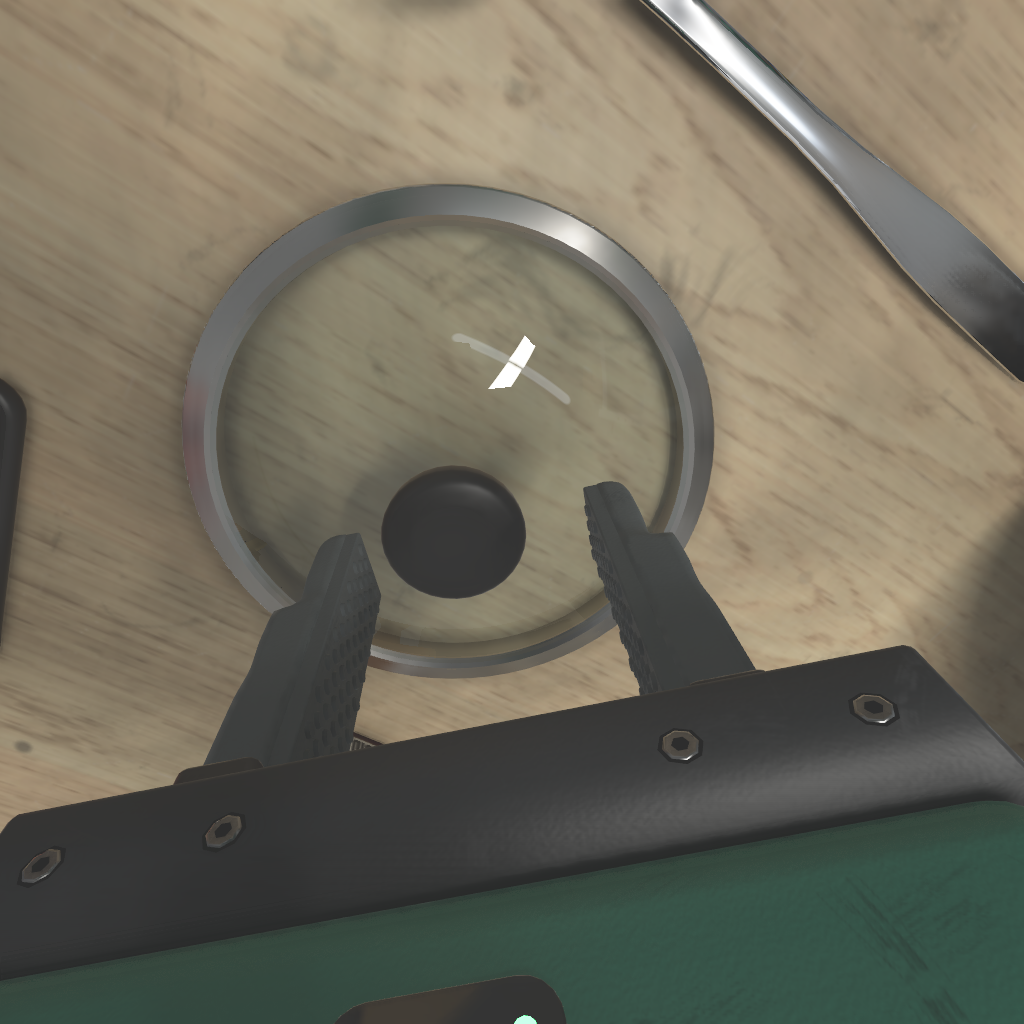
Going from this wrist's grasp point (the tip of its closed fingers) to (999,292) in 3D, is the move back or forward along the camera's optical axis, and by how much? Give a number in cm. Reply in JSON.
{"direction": "forward", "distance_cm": 4.6}

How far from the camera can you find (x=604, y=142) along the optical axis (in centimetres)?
18.9

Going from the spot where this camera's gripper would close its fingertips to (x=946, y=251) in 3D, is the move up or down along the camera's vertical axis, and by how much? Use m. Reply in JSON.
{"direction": "up", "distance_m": 0.089}

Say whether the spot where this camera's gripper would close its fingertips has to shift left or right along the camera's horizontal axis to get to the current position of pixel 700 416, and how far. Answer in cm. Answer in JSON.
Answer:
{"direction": "right", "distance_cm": 7.1}

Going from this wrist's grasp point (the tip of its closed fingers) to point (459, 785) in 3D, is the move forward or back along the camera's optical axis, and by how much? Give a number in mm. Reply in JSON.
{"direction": "back", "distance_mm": 95}

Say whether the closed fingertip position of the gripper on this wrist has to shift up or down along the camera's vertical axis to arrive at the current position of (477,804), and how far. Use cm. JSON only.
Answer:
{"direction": "down", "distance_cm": 2.3}

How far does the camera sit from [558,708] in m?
0.288

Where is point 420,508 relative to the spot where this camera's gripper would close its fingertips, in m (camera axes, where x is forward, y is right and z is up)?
(0.010, -0.016, 0.009)

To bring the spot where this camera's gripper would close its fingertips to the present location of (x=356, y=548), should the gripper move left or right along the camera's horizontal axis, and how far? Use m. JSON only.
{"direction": "left", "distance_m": 0.029}

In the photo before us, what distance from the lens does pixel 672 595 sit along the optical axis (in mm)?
113

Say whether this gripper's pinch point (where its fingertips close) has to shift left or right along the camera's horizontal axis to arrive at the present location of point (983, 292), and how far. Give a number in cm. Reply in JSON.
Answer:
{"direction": "right", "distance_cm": 16.2}

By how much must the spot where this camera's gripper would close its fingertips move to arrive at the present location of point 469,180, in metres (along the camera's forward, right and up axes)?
(0.026, -0.004, 0.106)

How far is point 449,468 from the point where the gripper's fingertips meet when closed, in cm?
2.4

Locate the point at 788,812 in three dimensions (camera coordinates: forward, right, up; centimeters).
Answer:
(6.0, 2.6, -2.8)

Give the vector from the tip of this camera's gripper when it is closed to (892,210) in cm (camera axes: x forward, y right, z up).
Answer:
(2.9, 12.2, 9.8)

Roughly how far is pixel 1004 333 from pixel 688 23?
0.483 ft

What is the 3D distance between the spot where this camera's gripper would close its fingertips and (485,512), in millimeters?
14

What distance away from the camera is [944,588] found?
27.1 centimetres
